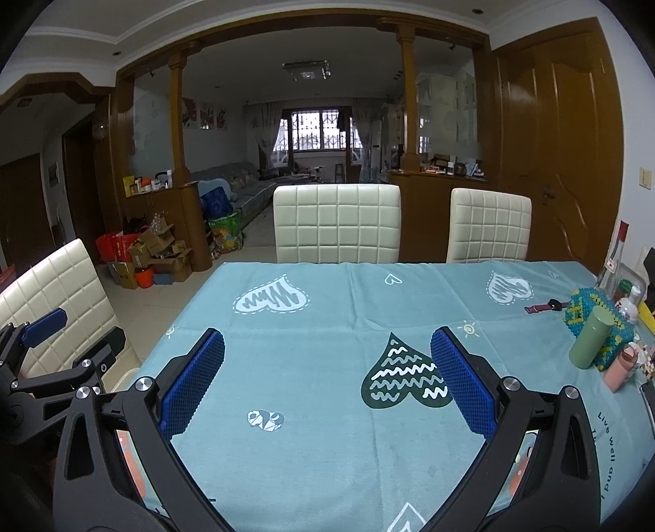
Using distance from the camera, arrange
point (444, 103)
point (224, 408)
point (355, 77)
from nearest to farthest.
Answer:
1. point (224, 408)
2. point (444, 103)
3. point (355, 77)

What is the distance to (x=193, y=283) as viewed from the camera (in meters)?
2.092

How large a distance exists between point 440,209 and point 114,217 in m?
3.204

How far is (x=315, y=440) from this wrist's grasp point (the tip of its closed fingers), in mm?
228

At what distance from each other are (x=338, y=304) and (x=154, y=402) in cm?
47.9

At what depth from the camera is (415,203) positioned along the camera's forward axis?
1.950 meters

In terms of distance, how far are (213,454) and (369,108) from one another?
584.9 cm

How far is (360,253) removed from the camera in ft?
2.613

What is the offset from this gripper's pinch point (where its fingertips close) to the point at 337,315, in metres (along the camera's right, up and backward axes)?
(0.019, -0.068, -0.367)

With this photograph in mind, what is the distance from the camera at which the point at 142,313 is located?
65.30 inches

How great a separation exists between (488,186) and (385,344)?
2.074m

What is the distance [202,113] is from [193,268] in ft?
9.329

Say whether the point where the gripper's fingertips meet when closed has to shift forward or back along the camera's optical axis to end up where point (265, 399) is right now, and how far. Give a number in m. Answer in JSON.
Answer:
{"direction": "forward", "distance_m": 0.188}

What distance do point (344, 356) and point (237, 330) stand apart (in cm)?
21.2

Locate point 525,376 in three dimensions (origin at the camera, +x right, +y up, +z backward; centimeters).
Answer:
(34.0, -19.4, -29.9)

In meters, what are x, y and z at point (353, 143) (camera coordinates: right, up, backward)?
(0.562, 2.574, -4.985)

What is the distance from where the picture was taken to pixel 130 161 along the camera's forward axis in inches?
74.92

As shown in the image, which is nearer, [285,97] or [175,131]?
[175,131]

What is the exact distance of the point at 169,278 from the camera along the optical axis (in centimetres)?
207.8

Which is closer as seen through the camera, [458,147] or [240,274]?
[240,274]

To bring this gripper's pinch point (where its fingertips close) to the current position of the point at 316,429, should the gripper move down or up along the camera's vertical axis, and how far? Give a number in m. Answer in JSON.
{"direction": "down", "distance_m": 0.179}

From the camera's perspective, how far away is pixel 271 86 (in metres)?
3.909

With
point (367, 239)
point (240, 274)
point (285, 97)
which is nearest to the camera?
point (240, 274)

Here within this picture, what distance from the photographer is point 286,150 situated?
16.494ft

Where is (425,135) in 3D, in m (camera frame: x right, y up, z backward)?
(0.996, 1.286, -2.184)

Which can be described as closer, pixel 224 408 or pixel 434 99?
pixel 224 408

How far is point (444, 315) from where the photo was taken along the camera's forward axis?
0.473 m
